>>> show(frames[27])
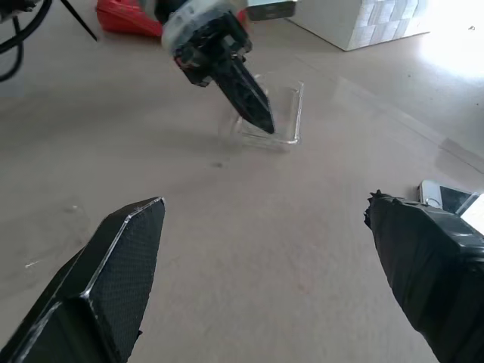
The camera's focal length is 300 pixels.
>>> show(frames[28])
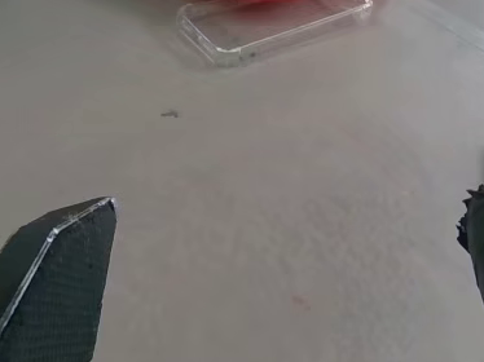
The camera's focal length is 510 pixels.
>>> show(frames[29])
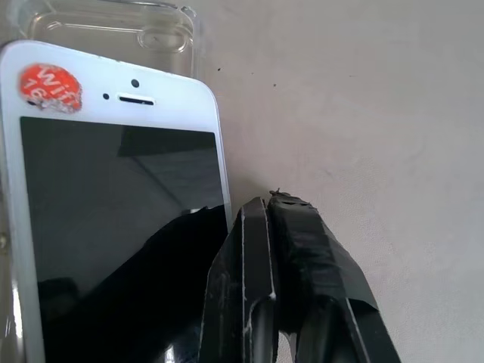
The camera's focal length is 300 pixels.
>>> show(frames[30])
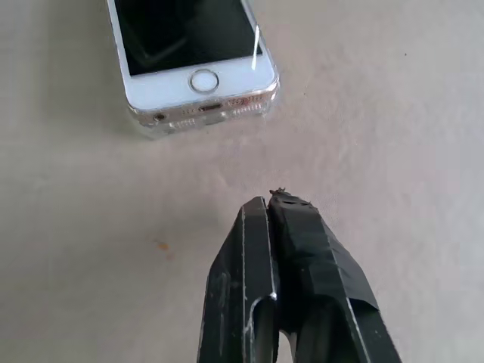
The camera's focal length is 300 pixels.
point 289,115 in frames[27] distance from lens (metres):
0.32
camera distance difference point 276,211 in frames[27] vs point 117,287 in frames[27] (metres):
0.16
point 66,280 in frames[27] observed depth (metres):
0.06
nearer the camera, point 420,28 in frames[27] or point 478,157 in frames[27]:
point 478,157 in frames[27]
